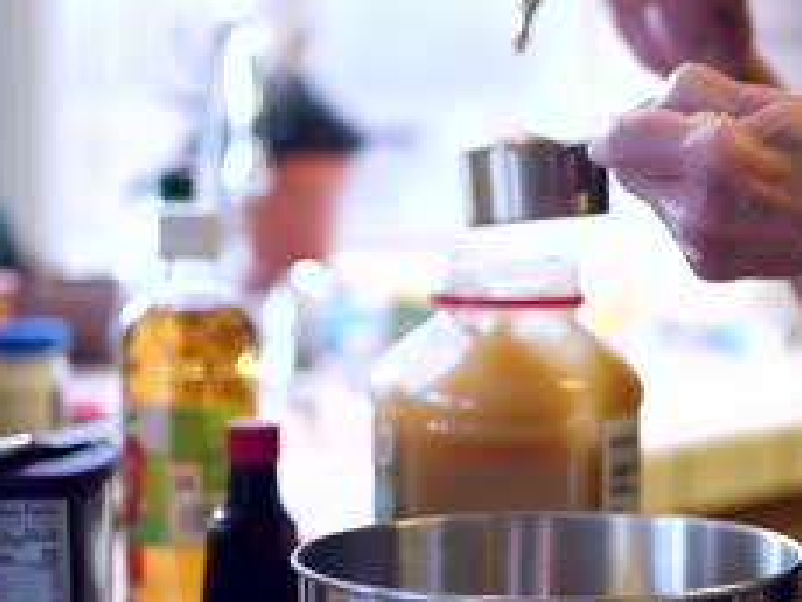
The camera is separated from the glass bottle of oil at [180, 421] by 156.5 cm.
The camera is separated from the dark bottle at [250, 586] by 143.3 cm.
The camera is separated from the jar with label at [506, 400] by 146.4 cm.
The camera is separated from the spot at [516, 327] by 148.7 cm.
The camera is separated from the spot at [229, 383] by 160.2 cm.
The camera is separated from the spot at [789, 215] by 138.9 cm.
